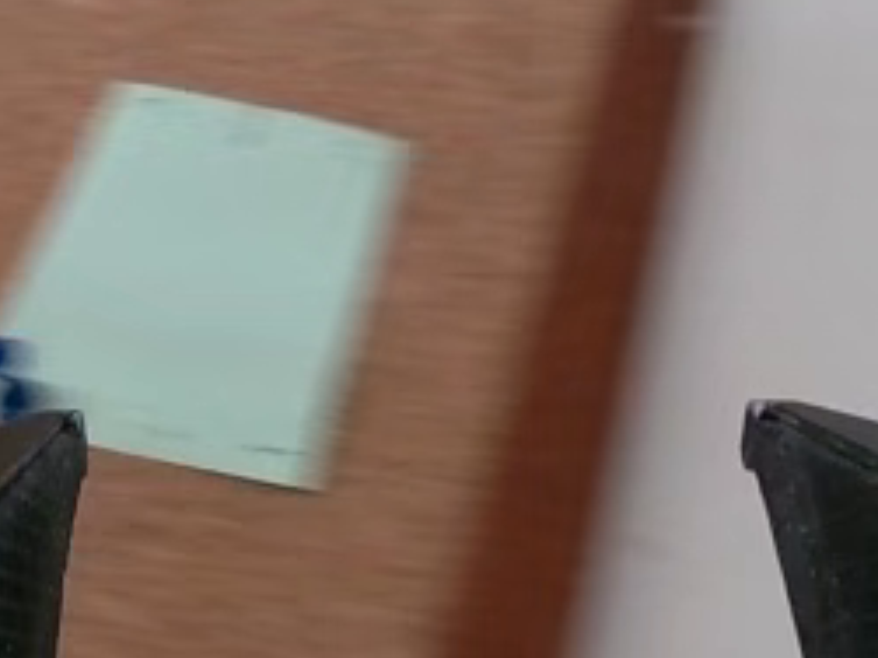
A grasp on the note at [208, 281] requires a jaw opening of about 0.052 metres.
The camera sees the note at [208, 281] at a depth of 0.211 metres.
